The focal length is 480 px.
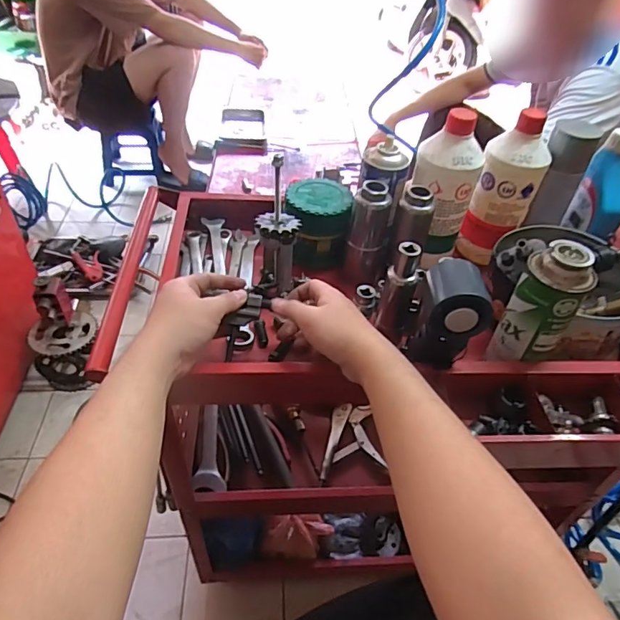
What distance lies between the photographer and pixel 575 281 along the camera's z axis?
479mm

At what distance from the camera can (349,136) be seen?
237.3 centimetres

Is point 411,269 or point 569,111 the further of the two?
point 569,111

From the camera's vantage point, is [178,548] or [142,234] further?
[178,548]

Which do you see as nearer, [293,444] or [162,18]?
[293,444]

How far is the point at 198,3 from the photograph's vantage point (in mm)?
2084

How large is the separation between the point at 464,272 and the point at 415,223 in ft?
0.55

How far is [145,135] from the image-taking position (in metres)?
2.19

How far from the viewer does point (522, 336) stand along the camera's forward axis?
1.752ft

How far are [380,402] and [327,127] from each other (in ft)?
7.41

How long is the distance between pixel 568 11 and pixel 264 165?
1.18 meters

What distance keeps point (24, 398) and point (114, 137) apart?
53.05 inches

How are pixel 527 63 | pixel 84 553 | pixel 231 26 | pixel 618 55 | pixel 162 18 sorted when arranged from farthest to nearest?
1. pixel 231 26
2. pixel 162 18
3. pixel 527 63
4. pixel 618 55
5. pixel 84 553

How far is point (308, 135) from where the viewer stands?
2.32m

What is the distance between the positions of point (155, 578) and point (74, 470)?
0.88 m

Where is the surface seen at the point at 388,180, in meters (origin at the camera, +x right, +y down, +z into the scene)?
(0.106, -0.173, 0.646)

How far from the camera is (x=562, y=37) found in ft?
4.48

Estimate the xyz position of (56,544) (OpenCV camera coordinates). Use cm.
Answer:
(-13.8, 12.7, 26.4)

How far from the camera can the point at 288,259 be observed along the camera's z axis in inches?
24.79

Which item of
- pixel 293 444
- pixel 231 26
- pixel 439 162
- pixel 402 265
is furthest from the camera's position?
pixel 231 26

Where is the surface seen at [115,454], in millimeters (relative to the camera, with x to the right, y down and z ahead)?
(-132, 98, 329)

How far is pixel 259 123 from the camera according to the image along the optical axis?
2307mm

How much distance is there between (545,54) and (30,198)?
1.92m
